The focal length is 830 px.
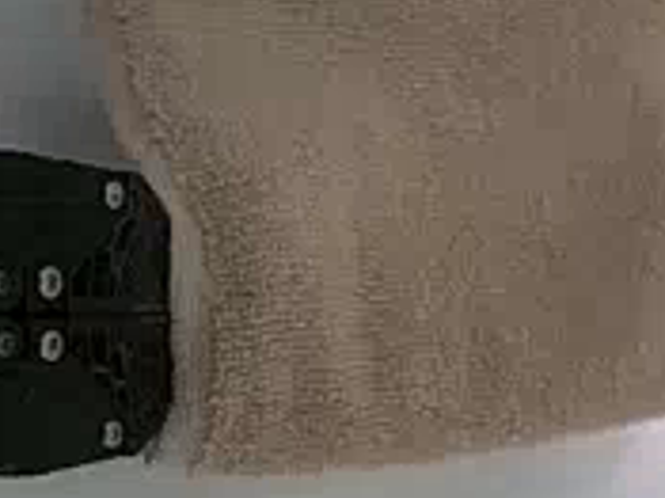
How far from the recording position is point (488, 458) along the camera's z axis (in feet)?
0.848

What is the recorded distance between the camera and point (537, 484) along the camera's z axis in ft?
0.864

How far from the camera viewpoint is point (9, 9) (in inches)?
8.77

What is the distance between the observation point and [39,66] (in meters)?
0.223

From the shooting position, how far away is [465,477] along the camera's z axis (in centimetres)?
25.4

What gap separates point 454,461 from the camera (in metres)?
0.254

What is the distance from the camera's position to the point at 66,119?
22.2 centimetres

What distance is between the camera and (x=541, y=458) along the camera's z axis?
10.45 inches

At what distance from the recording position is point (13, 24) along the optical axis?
0.222 meters
